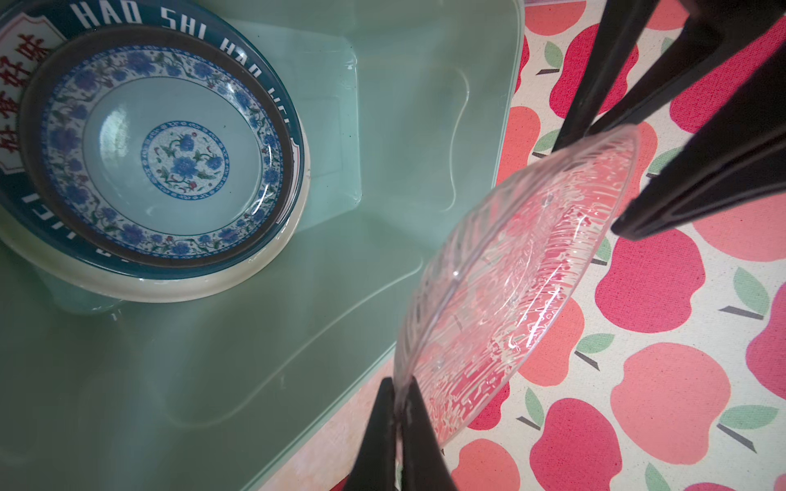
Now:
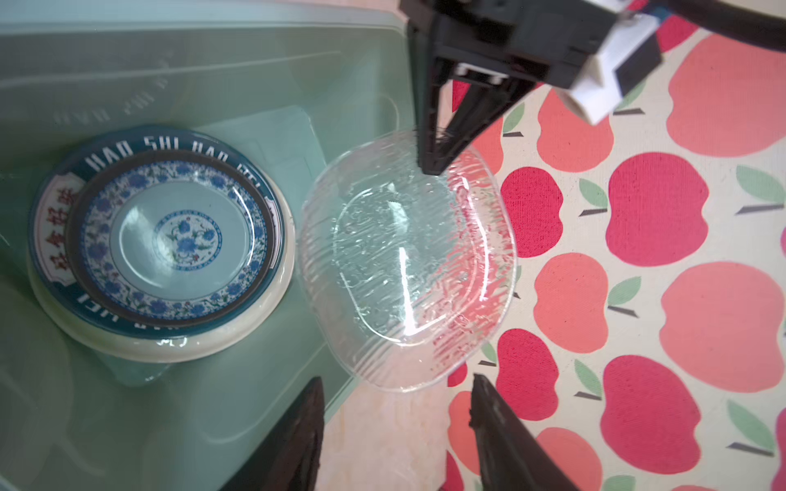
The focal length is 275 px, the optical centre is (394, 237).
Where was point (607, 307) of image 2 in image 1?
[574, 352]
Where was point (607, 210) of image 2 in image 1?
[606, 264]
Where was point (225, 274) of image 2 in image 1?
[223, 215]
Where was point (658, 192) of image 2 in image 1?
[660, 265]
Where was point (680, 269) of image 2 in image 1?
[652, 341]
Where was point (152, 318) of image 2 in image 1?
[122, 246]
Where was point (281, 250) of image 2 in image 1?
[292, 206]
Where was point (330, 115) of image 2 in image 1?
[385, 67]
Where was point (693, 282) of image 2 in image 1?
[659, 356]
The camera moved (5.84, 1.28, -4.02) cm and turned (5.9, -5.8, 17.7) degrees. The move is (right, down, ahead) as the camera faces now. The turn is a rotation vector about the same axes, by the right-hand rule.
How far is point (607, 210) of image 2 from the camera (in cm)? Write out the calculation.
Same point in image 1: (606, 264)
Lens distortion: small
With the camera's turn undone = (606, 264) rotated by (-5.9, 5.8, -17.7) degrees = (657, 219)
Disparity in x = 657 - 607 = 50 px
Pixels from centre = 657 - 394 = 263 px
Depth = (focal length × move right - pixels from centre × move ahead) / disparity = (275 × 5.84 - 263 × (-4.02)) / 50 = (1606 - (-1057.26)) / 50 = 2663.26 / 50 = 53.3 cm
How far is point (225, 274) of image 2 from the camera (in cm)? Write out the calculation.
Same point in image 1: (223, 215)
Lens distortion: small
With the camera's turn undone = (223, 215) rotated by (-5.9, 5.8, -17.7) degrees = (264, 290)
Disparity in x = 264 - 225 = 39 px
Pixels from centre = 264 - 394 = -130 px
Depth = (focal length × move right - pixels from centre × move ahead) / disparity = (275 × 5.84 - (-130) × (-4.02)) / 39 = (1606 - 522.6) / 39 = 1083.4 / 39 = 27.8 cm
